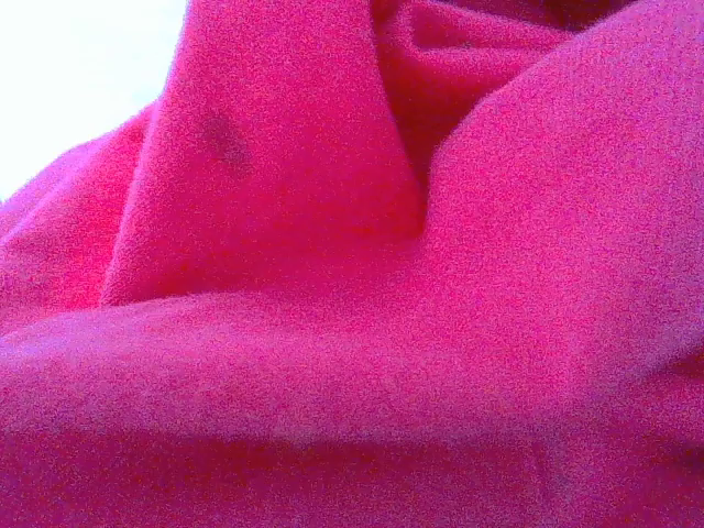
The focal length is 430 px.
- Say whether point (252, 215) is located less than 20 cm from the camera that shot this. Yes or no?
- yes
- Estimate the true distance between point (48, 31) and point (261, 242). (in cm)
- approximately 31.4 cm
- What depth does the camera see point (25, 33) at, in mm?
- approximately 314 mm
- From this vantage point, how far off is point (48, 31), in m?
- approximately 0.289 m
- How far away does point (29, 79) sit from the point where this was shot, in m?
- approximately 0.330 m
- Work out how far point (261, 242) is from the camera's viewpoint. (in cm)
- approximately 8.7 cm
